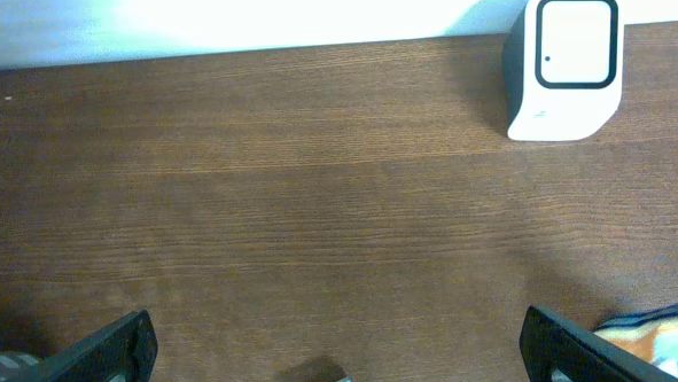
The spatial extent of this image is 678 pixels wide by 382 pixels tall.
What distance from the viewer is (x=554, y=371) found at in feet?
0.263

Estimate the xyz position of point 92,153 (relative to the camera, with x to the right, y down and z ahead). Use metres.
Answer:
(-0.269, -0.041, 0.404)

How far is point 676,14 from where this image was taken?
427 millimetres

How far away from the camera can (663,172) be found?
38.1 cm

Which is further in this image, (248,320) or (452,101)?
(452,101)

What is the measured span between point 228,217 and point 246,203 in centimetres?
2.2

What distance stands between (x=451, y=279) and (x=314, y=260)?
13.2cm

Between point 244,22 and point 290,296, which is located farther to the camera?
point 244,22

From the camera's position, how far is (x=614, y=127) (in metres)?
0.397

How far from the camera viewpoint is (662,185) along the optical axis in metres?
0.376

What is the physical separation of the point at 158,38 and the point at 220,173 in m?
0.170

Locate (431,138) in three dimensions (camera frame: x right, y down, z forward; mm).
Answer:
(99, -56, 399)

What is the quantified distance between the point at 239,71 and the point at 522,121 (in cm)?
30.9

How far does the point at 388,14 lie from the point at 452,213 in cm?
22.3

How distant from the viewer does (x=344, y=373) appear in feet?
1.087

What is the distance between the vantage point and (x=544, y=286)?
35.0 centimetres

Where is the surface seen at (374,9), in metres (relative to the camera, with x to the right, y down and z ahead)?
(0.037, -0.191, 0.394)

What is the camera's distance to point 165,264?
1.197 ft

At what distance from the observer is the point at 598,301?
344mm

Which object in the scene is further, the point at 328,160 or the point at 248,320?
the point at 328,160

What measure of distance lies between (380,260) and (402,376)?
0.105 meters

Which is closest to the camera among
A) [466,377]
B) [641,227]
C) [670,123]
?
[466,377]

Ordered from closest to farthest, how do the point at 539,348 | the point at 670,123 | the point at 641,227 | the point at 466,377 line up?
the point at 539,348
the point at 466,377
the point at 641,227
the point at 670,123
